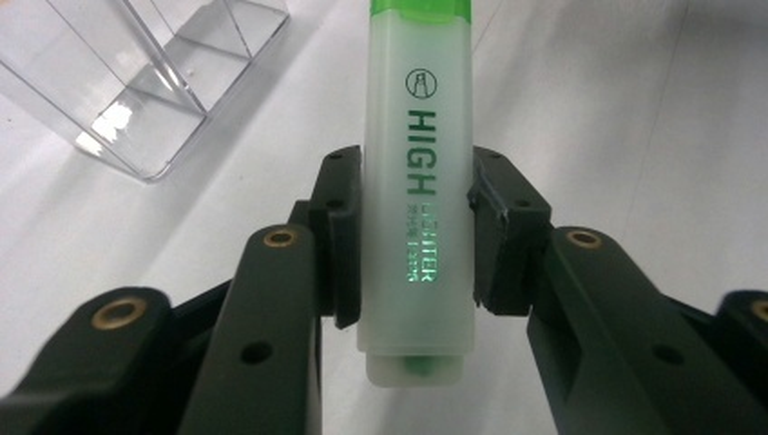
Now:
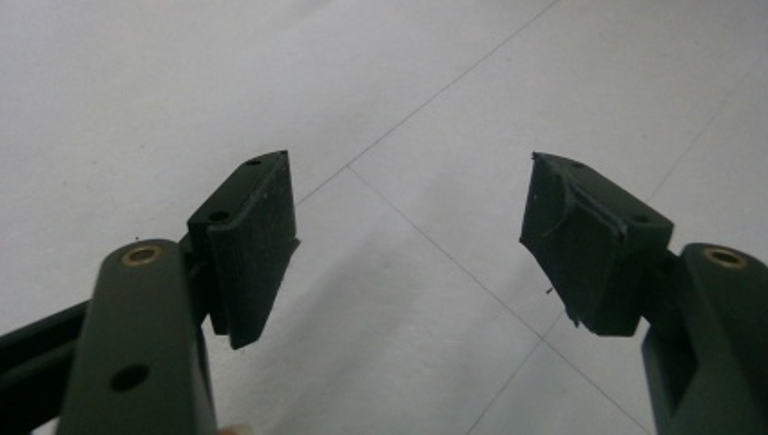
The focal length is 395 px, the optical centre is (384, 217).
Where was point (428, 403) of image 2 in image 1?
out of view
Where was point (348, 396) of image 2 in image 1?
out of view
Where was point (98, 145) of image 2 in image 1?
out of view
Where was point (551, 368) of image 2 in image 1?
out of view
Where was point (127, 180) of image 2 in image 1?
out of view
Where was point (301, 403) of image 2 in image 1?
out of view
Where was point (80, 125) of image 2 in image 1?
out of view
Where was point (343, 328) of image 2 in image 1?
out of view
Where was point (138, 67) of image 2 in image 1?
out of view
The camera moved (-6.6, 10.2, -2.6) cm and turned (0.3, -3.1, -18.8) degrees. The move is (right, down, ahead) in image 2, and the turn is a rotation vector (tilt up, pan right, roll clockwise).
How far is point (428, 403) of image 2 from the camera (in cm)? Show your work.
Match in image 1: out of view, so can't triangulate
Depth: about 11.7 cm
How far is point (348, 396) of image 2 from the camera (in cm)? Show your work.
Match in image 1: out of view, so can't triangulate
Depth: about 11.7 cm
